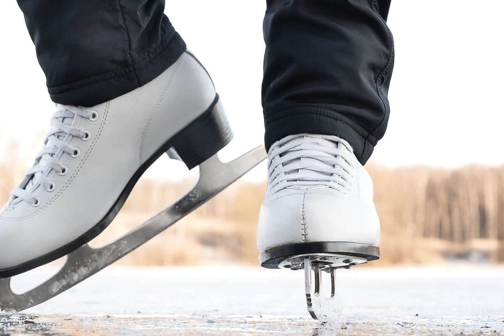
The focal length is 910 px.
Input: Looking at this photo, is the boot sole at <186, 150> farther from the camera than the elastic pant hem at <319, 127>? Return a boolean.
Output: true
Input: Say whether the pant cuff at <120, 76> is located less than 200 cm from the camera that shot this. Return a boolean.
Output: true
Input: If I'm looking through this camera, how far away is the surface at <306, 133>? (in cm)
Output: Looks like 74 cm.
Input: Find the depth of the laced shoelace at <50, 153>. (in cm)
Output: Around 82 cm.
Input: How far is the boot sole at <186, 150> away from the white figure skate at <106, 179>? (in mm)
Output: I get 95 mm.
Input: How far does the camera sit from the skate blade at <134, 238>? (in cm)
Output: Around 85 cm.
